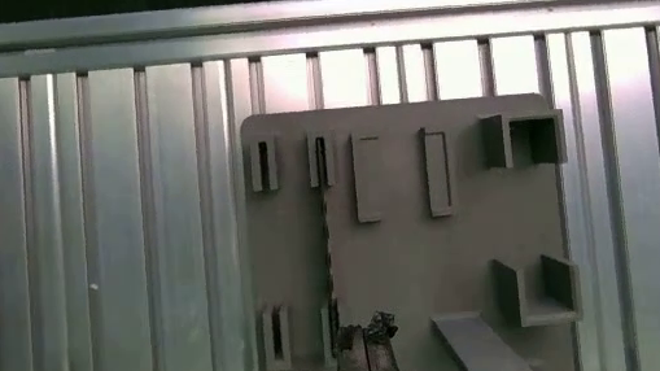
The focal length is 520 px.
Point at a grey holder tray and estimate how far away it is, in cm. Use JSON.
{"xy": [409, 210], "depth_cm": 34.1}
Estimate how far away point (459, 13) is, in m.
0.357
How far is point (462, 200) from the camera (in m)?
0.342
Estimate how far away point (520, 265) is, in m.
0.340
